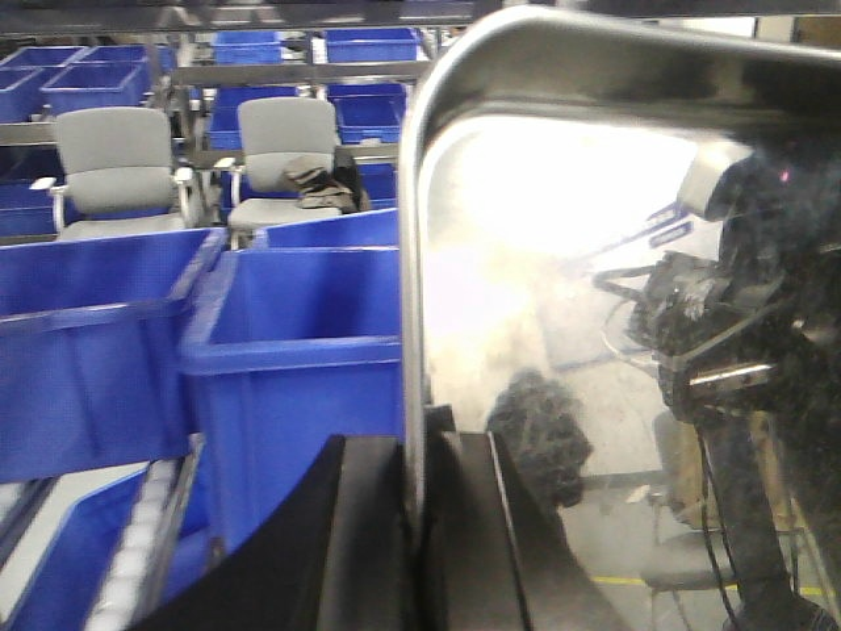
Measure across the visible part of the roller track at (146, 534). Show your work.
True span ~ 5.1 cm
Opposite edges: (124, 525), (176, 546)
Span in pixels = sqrt((176 - 124)**2 + (546 - 525)**2) = 56 px
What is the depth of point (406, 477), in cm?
10.8
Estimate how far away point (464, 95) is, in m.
0.154
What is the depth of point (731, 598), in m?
0.213
